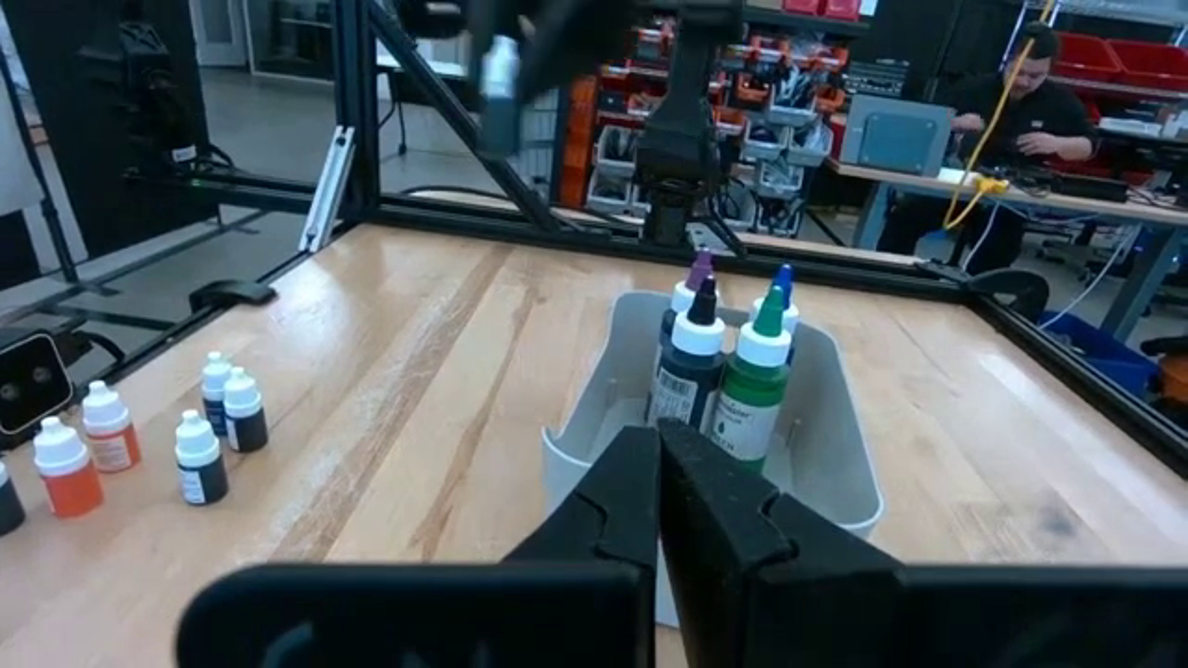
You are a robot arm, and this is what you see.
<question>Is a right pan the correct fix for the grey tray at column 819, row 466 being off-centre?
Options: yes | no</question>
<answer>yes</answer>
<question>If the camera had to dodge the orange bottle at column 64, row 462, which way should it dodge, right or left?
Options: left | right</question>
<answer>right</answer>
